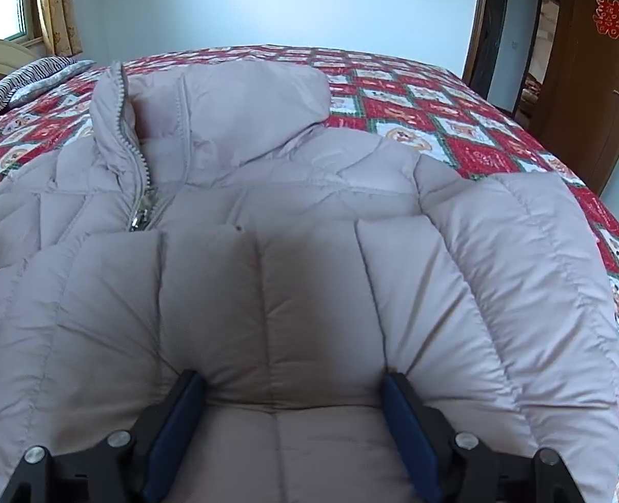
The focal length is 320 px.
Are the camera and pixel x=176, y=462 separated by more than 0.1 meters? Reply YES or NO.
NO
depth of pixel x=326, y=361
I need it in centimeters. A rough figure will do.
10 centimeters
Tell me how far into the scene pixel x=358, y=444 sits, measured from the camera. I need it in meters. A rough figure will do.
0.08 meters
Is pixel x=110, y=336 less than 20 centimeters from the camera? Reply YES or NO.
YES
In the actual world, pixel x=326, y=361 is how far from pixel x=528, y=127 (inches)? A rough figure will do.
114 inches
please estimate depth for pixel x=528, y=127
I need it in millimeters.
2036 millimeters
